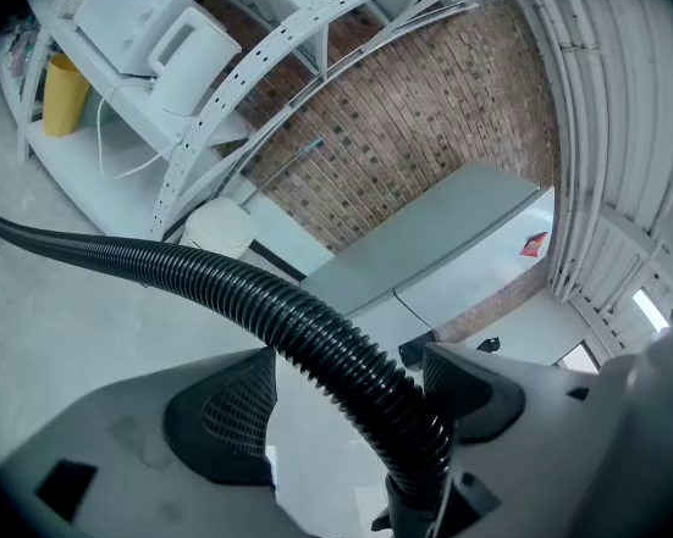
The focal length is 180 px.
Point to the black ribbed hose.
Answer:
(238, 282)

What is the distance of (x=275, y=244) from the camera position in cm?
125.5

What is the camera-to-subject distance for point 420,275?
735mm

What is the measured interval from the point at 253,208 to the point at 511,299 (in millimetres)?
3674

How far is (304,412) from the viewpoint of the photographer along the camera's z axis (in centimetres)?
73.5

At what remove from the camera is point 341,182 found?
101.0cm

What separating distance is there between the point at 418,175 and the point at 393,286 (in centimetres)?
72.3

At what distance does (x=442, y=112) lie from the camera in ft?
2.403

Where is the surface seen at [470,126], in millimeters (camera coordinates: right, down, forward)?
(799, -864, 763)

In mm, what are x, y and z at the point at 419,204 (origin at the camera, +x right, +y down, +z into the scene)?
(484, -379, 978)

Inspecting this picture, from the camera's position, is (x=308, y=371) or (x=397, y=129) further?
(x=397, y=129)

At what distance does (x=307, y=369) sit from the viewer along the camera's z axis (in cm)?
10.0

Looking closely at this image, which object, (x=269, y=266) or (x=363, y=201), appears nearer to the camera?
(x=363, y=201)

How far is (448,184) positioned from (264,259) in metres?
1.283

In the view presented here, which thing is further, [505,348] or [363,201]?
[505,348]

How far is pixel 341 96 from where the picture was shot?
2.310ft

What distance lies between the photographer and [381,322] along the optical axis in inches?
35.75

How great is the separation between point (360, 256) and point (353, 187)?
42.2 cm
